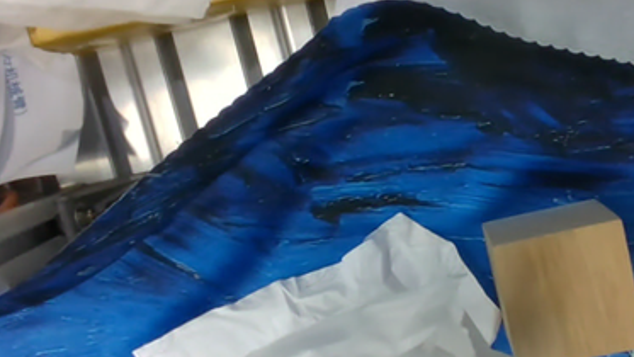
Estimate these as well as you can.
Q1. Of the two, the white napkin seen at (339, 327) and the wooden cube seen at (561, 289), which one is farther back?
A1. white napkin

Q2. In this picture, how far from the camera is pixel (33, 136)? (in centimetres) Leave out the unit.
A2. 39.6

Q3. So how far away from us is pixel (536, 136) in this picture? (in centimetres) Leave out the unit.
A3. 38.2

